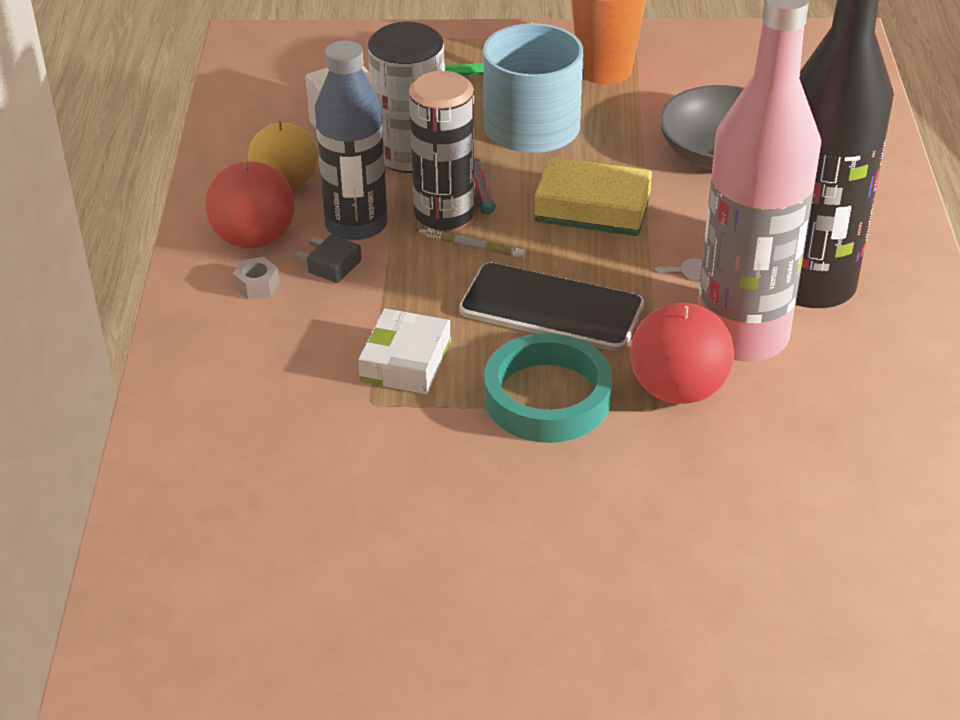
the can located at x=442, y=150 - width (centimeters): 5
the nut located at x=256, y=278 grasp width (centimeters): 4
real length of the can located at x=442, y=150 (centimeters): 14
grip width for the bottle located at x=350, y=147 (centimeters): 5
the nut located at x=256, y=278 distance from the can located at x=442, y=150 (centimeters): 19
